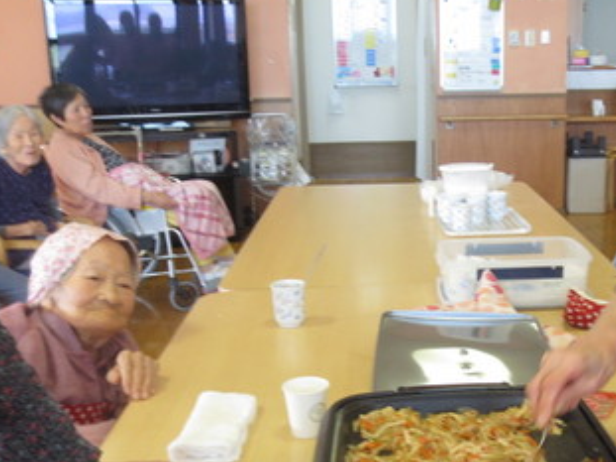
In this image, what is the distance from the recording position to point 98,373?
1.96m

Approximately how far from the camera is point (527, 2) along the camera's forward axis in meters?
6.88

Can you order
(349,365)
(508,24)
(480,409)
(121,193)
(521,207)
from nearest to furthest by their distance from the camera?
(480,409) → (349,365) → (521,207) → (121,193) → (508,24)

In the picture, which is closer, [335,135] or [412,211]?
[412,211]

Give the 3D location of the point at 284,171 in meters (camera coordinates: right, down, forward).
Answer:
(-0.18, -0.47, 6.81)

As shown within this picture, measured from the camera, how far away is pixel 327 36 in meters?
9.95

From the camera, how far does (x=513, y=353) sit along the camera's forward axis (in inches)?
61.8

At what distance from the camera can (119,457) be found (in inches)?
56.0

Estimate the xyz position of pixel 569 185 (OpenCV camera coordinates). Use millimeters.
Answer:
(2358, -419, 7317)

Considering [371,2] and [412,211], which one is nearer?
[412,211]

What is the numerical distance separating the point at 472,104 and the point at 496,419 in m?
6.04

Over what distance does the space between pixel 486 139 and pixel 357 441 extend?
6.14 metres

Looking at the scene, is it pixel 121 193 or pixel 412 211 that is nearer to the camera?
pixel 412 211

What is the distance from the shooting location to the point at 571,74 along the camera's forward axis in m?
7.66

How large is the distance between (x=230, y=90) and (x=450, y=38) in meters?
1.86

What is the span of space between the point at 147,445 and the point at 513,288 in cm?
99

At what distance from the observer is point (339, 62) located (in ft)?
32.9

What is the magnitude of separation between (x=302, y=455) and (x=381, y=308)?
0.78 metres

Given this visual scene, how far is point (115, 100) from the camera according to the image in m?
6.86

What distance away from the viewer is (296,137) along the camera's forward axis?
6.99m

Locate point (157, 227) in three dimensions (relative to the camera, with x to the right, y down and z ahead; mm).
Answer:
(-854, -17, 4982)

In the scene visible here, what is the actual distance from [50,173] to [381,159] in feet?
20.1

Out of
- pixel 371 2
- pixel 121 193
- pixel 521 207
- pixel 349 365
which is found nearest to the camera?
pixel 349 365
